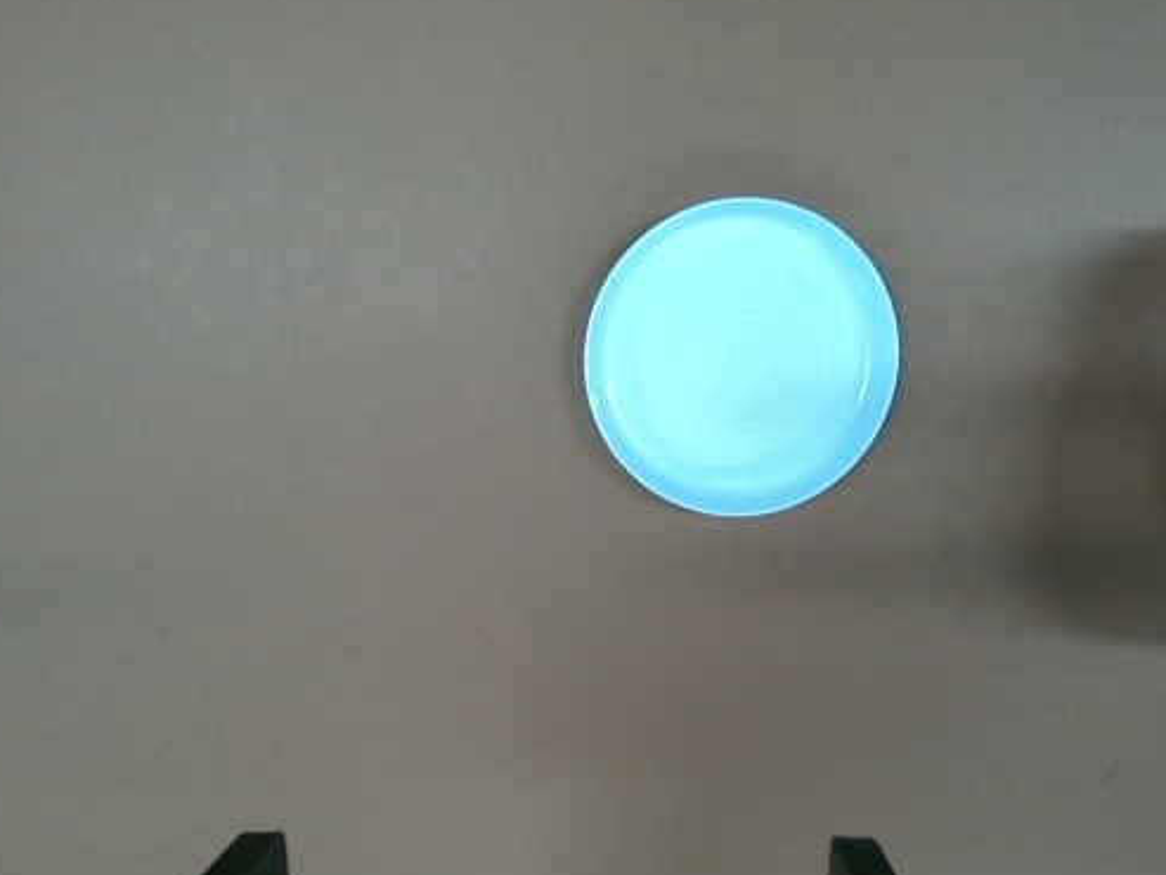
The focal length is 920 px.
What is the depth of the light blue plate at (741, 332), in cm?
54.0
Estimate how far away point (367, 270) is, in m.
0.549
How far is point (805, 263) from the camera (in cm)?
53.9
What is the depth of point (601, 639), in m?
0.605
